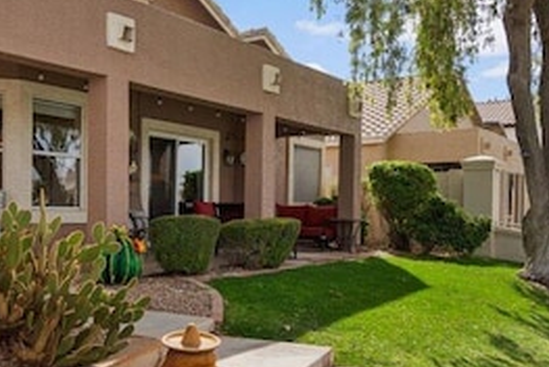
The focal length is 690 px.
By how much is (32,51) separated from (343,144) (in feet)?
31.0

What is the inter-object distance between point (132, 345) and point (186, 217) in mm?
4831

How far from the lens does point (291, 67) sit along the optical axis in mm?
13923

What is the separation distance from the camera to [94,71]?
9.19 metres

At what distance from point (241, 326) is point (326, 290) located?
2.74m

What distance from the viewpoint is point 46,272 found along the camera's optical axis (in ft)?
14.2

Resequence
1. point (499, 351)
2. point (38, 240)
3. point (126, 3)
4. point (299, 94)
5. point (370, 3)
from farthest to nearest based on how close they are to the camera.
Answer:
point (299, 94) → point (370, 3) → point (126, 3) → point (499, 351) → point (38, 240)

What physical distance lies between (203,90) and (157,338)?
6.36m

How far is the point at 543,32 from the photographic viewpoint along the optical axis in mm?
12445

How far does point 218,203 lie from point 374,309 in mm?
6943

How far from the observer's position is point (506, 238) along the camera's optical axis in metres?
17.8

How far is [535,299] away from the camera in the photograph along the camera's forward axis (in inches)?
438

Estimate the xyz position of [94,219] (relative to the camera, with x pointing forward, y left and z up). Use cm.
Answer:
(941, 251, -52)

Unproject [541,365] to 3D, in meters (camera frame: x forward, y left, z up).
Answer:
(7.21, -2.75, -1.90)

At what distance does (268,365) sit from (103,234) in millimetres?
1720

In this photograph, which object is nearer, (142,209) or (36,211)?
(36,211)

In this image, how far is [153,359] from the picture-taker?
5225 mm

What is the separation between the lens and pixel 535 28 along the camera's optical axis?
505 inches

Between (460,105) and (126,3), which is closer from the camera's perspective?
(126,3)

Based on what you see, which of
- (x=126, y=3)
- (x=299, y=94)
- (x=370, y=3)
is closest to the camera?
(x=126, y=3)

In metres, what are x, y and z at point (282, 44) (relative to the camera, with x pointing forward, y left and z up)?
(17.28, -0.16, 3.39)

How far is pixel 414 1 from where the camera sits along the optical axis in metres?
12.0
